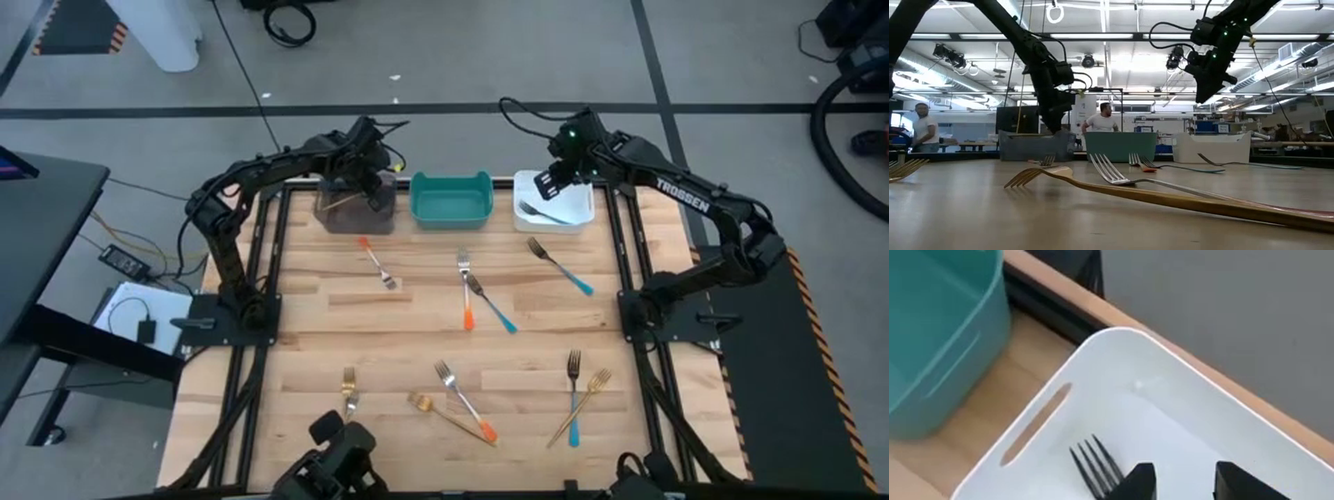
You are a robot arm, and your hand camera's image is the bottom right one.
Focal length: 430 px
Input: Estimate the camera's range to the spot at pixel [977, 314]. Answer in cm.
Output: Around 23.6 cm
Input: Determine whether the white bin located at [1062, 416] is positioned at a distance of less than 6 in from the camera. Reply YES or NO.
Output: NO
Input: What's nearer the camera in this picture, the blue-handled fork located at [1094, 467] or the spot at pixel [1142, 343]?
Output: The spot at pixel [1142, 343]
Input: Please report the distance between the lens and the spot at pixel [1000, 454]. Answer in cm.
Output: Around 21.3 cm
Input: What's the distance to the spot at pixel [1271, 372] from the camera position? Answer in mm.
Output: Around 1193 mm
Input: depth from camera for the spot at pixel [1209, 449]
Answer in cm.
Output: Around 27.7 cm
